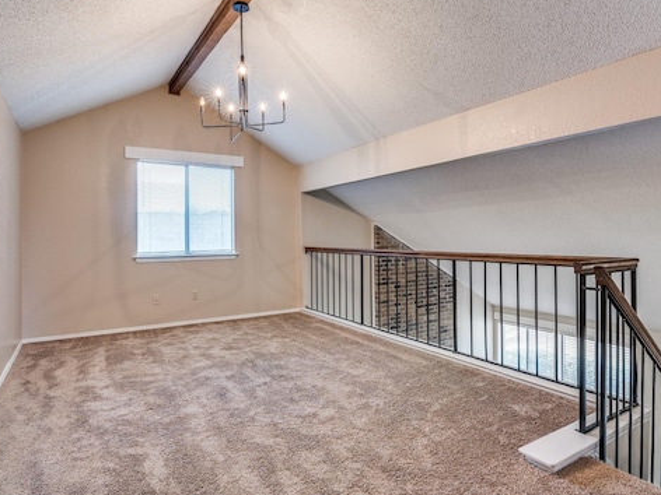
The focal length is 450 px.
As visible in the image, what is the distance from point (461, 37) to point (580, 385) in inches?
83.7

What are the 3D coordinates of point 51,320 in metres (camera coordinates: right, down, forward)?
(-2.82, 0.74, 4.77)

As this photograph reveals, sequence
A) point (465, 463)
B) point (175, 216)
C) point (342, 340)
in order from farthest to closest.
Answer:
point (175, 216)
point (342, 340)
point (465, 463)

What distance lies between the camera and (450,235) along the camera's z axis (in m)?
5.26

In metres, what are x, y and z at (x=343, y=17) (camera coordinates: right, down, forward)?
(0.09, -1.57, 2.98)

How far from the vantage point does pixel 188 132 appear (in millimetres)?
5308

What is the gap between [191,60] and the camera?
4.22 metres

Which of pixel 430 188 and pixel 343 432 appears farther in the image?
pixel 430 188

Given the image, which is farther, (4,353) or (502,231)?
(502,231)

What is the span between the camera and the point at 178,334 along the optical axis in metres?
4.90

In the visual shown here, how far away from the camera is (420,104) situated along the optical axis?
3515 mm

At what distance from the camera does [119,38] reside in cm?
325

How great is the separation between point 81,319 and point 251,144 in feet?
8.95

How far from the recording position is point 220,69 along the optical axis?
4.41 m

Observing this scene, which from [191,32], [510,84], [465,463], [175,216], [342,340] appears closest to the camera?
[465,463]

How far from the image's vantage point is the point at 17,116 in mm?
4102

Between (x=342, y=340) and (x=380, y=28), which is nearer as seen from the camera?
(x=380, y=28)

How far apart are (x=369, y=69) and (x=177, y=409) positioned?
108 inches

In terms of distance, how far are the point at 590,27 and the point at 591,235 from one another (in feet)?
6.56

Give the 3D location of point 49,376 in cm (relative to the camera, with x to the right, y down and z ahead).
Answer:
(-215, 99, 362)

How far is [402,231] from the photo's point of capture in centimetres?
602

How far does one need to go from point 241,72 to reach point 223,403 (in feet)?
7.04

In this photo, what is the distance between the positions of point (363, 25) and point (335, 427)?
2.56m
